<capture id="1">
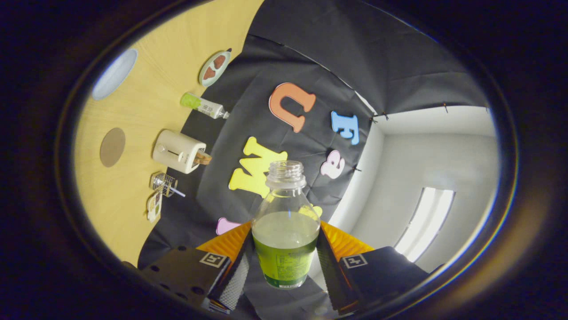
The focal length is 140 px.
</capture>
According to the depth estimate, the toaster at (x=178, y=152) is 36 centimeters from the camera.
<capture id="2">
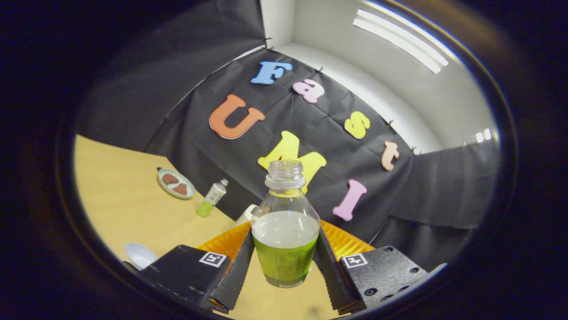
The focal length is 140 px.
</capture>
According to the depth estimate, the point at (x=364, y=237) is 82 centimeters from the camera.
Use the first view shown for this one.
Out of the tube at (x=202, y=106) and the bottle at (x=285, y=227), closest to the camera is the bottle.
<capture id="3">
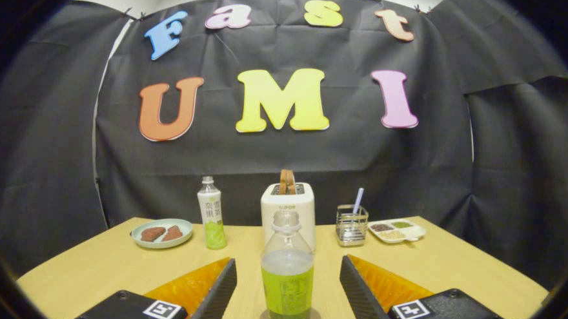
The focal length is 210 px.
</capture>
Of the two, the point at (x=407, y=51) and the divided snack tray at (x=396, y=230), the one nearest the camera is the divided snack tray at (x=396, y=230).
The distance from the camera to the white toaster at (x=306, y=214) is 42 centimeters.
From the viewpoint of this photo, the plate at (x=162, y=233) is 51 centimeters away.
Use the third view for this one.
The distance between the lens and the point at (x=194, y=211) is 70 centimeters.
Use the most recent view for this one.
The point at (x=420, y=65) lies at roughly 72 centimeters from the camera.
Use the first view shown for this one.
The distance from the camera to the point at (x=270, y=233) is 10 centimeters.
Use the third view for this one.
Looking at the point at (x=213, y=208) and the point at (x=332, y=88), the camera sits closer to the point at (x=213, y=208).
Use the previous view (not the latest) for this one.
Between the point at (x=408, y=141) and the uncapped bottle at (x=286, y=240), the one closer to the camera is the uncapped bottle at (x=286, y=240).
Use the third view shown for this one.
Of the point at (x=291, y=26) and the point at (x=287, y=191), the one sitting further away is the point at (x=291, y=26).
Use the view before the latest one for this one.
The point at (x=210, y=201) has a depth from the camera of 49 centimeters.
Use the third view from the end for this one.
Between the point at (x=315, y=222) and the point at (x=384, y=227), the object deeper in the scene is the point at (x=384, y=227).
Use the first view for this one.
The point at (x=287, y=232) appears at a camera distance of 10 centimeters.
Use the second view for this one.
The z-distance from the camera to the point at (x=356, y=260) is 6 centimeters.
